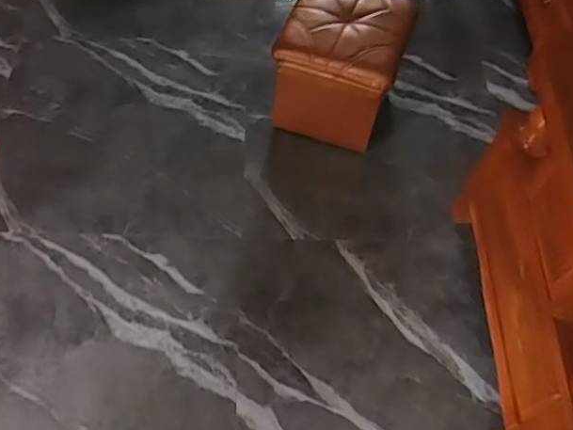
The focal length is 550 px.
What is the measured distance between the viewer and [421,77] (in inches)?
79.35

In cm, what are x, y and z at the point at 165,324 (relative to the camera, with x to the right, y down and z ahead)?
(-31.7, 28.4, 138.5)

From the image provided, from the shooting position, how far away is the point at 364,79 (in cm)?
150.3

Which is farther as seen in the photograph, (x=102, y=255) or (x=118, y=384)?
(x=102, y=255)

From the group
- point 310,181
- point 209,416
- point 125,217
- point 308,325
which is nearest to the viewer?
point 209,416

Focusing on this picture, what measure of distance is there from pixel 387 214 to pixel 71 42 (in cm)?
129.4

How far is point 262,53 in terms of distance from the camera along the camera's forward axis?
1.96 meters

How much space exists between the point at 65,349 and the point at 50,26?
1.32 metres

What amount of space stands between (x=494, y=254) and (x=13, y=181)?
53.97 inches

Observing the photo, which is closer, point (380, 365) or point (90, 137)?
point (380, 365)

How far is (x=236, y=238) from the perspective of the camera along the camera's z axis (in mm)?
1520

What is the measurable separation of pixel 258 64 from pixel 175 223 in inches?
27.68

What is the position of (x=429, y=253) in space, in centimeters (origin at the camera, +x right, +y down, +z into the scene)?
(40.3, 11.2, 159.5)

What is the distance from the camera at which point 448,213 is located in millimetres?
1618

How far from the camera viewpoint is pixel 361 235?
5.484ft

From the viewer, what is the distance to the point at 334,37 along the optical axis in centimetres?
154.5

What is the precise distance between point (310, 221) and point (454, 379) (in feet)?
2.02

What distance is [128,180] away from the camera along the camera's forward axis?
1.66 metres

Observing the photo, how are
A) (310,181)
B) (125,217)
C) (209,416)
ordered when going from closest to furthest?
(209,416)
(125,217)
(310,181)

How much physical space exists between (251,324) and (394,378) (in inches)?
15.02

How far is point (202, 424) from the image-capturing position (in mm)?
1262

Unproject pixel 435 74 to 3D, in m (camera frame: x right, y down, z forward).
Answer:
(0.539, -0.512, 2.093)
